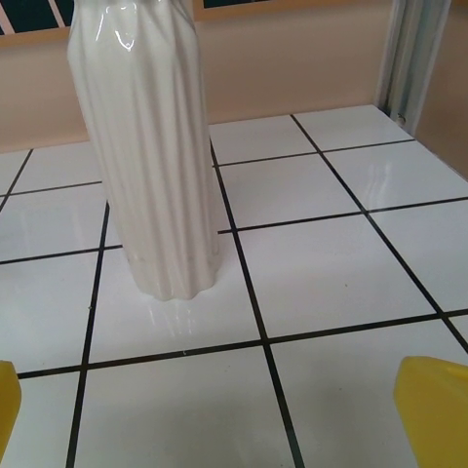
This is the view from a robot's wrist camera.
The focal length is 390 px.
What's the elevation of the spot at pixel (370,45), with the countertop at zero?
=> 0.054 m
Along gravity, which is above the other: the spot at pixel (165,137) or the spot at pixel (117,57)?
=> The spot at pixel (117,57)
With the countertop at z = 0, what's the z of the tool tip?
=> 0.095 m
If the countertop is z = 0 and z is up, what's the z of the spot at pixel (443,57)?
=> 0.049 m
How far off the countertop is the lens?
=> 0.180 m
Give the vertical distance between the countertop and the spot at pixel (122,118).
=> 0.119 m
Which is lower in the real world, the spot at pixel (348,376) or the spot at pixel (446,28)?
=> The spot at pixel (348,376)
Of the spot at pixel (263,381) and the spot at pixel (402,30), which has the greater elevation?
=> The spot at pixel (402,30)
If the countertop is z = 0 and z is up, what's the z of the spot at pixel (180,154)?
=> 0.097 m
